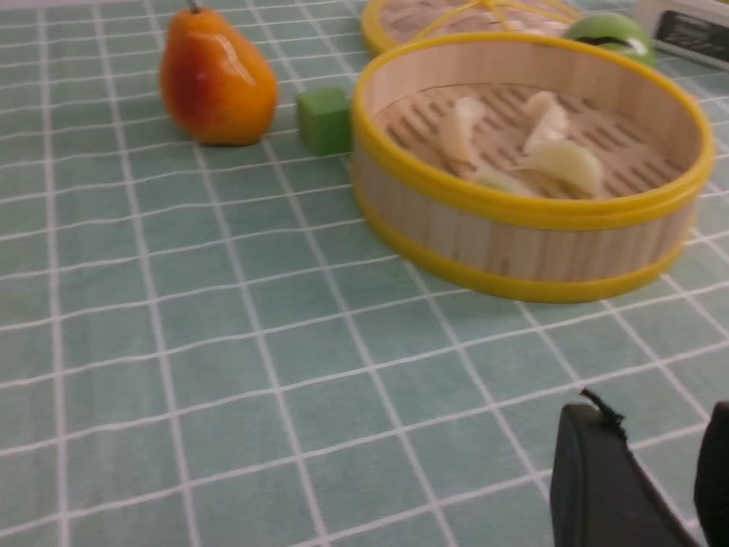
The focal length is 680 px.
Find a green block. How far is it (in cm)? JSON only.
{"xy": [320, 105], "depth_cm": 47.6}
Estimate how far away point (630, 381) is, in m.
0.35
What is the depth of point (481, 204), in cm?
35.1
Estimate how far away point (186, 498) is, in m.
0.29
